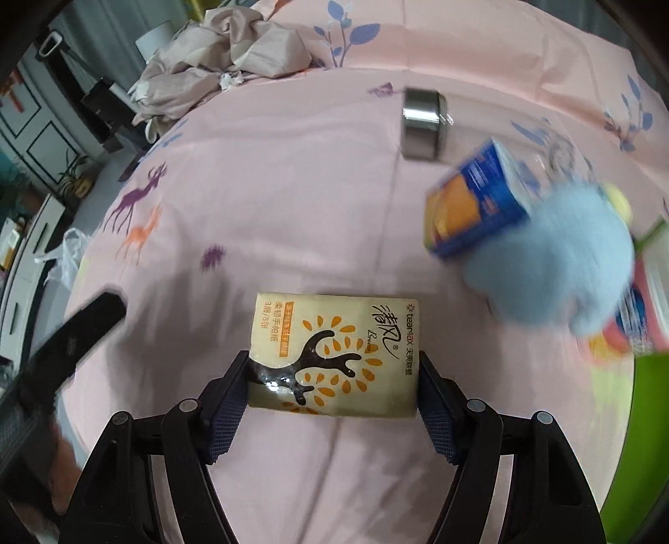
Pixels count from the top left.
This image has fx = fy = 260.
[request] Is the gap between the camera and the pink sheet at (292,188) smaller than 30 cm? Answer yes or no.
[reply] yes
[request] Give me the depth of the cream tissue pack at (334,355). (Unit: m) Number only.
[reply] 0.097
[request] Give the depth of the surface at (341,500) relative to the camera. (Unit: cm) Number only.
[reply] 10.2
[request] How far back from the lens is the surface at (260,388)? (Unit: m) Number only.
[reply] 0.097
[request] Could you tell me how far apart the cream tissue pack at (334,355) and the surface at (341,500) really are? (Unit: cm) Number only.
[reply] 9.1
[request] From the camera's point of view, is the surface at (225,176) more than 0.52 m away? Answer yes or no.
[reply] no
